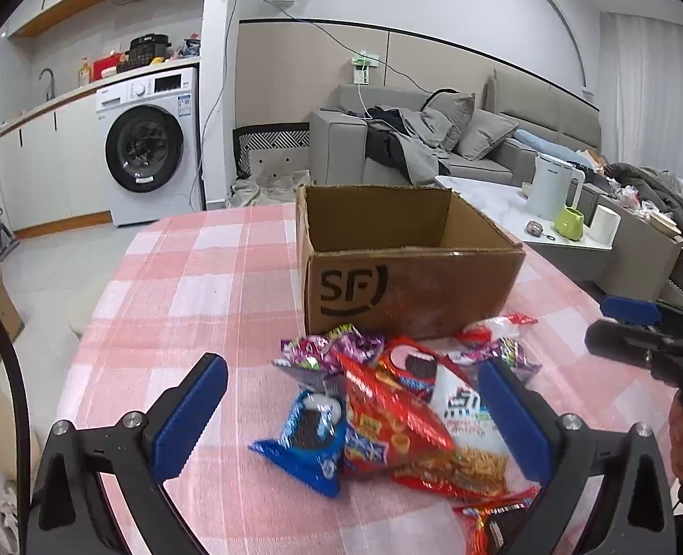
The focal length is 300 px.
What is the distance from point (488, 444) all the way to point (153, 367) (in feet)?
0.952

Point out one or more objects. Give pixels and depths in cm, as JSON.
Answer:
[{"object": "snacks", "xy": [389, 412], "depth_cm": 15.0}, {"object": "box", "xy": [409, 281], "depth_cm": 24.3}]

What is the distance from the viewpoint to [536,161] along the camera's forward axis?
898 millimetres

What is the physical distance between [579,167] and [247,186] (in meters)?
1.918

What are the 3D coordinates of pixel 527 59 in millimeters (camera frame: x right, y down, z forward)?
(1747, -2066, 1845)

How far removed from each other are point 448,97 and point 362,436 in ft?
6.606

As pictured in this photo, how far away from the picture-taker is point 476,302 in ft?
0.864

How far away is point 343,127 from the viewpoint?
1.261 m

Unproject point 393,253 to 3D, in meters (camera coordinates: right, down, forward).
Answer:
(0.040, -0.019, 0.231)

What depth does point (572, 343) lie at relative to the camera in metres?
0.279

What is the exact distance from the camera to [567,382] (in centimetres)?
23.3

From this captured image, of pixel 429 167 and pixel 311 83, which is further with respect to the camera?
pixel 311 83

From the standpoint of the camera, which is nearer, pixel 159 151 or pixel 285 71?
pixel 159 151

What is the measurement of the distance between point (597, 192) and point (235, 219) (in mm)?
1474

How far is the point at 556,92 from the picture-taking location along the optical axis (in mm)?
2012

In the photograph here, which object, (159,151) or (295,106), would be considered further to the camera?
(295,106)

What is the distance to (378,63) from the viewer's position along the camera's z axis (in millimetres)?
1756

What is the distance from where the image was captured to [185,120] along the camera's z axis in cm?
125.6
